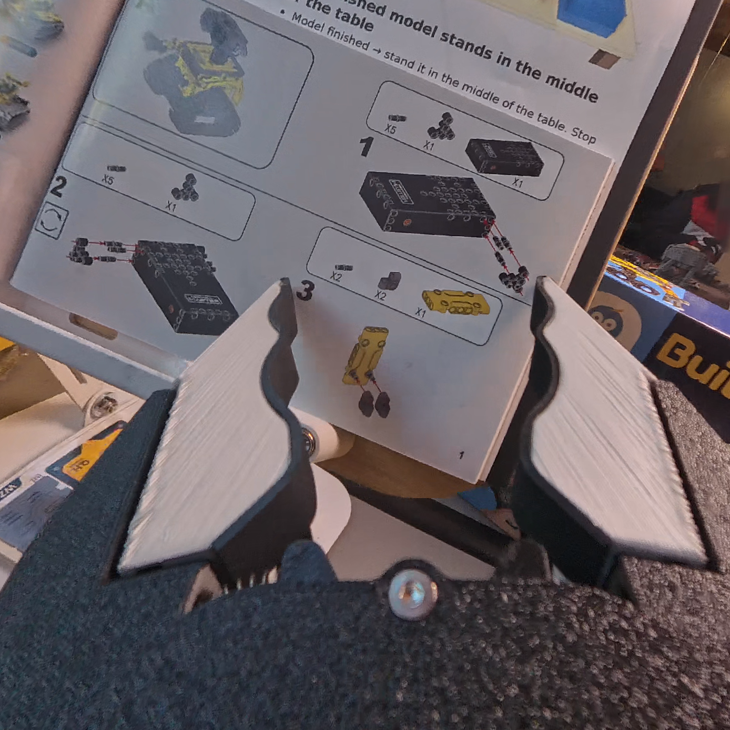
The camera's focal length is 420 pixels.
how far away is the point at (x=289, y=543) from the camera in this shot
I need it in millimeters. About 77 millimeters
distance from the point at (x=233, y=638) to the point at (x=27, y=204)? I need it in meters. About 0.18 meters
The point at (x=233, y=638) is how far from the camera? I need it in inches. About 2 inches
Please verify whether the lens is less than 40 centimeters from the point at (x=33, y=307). Yep
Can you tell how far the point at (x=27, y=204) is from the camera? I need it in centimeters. About 17 centimeters
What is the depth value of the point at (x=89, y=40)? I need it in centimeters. About 15 centimeters
